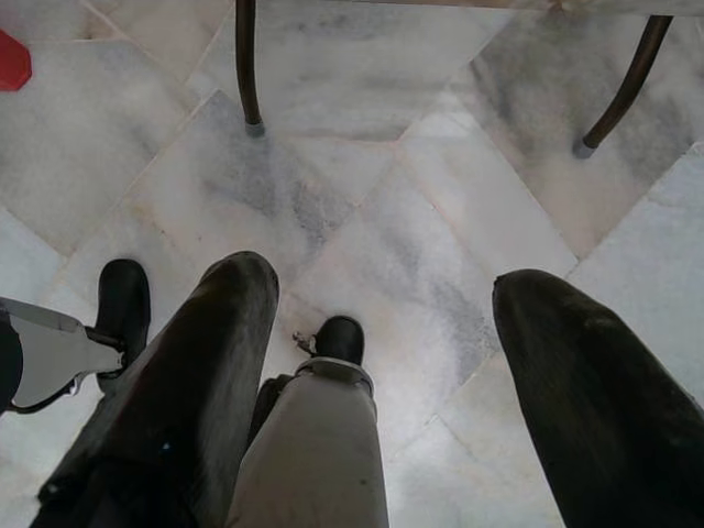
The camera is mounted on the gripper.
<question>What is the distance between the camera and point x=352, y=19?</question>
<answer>62.2 centimeters</answer>
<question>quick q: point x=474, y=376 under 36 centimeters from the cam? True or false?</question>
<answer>False</answer>
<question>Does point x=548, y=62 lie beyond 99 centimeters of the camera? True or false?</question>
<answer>False</answer>
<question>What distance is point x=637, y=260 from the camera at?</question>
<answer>61.5 centimeters</answer>
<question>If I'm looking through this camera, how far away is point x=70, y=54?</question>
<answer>63.1 centimeters</answer>
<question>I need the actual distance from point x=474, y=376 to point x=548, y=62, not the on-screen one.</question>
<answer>45.4 centimeters</answer>
